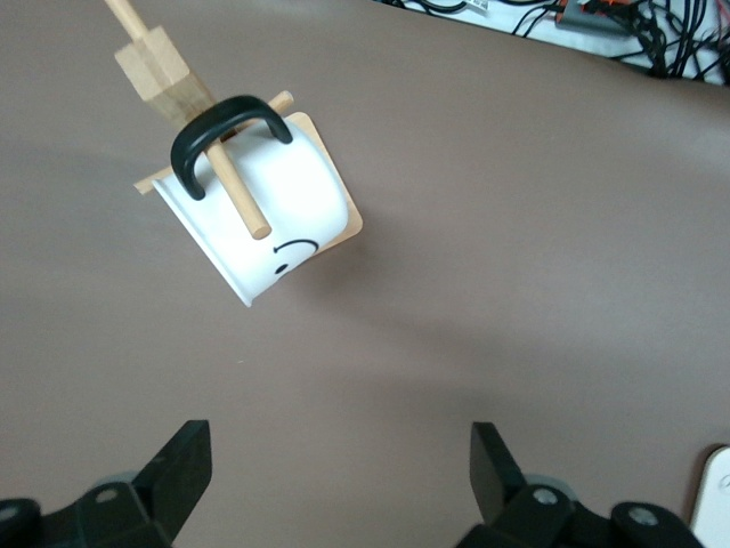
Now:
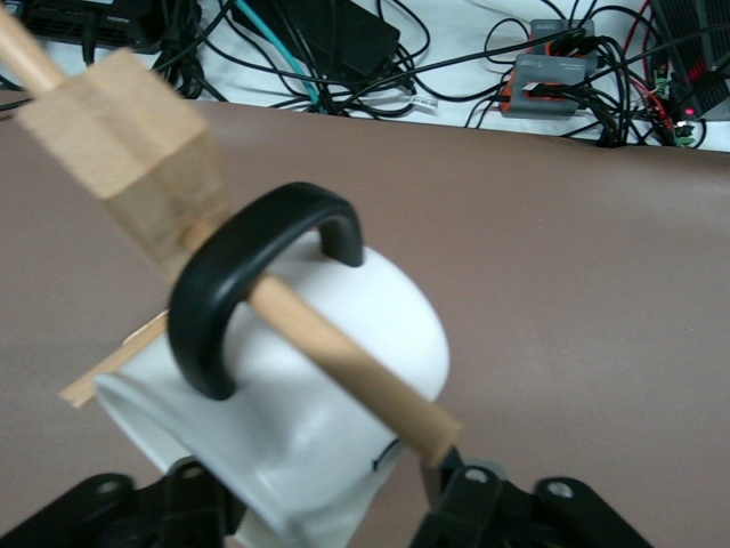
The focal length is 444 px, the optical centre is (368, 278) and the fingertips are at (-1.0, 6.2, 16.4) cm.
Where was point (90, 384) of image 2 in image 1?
[149, 183]
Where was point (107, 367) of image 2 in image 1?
[158, 176]
